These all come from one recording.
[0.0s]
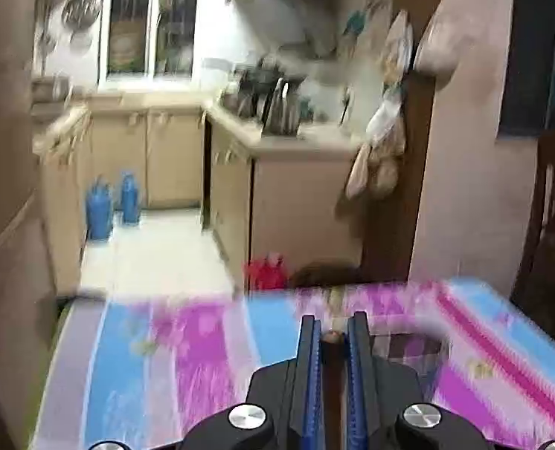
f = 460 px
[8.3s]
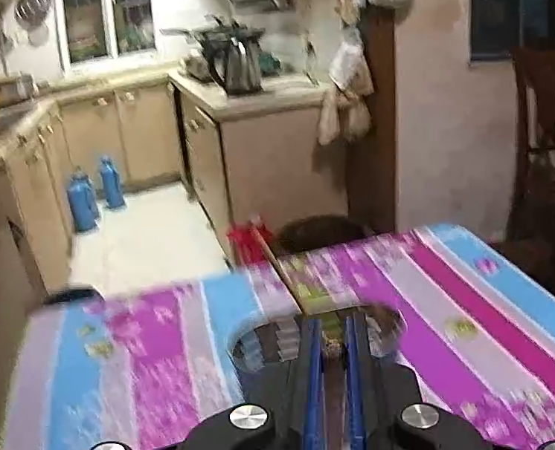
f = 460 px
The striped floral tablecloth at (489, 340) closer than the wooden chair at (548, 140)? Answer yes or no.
yes
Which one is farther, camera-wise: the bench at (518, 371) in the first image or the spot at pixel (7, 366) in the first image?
spot at pixel (7, 366) in the first image
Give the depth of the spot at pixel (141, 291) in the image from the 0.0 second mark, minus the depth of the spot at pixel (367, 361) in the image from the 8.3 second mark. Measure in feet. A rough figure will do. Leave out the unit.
7
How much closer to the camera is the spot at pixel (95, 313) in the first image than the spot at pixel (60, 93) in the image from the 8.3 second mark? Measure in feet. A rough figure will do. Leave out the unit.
7
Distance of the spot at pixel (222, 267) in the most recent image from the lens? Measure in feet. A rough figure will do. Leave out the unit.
7
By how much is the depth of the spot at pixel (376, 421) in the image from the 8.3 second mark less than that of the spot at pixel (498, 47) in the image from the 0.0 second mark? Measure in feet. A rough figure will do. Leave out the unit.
5
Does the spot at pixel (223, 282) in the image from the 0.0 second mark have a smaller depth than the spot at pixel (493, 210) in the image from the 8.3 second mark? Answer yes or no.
no
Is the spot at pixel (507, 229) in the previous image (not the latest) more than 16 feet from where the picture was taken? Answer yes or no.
no
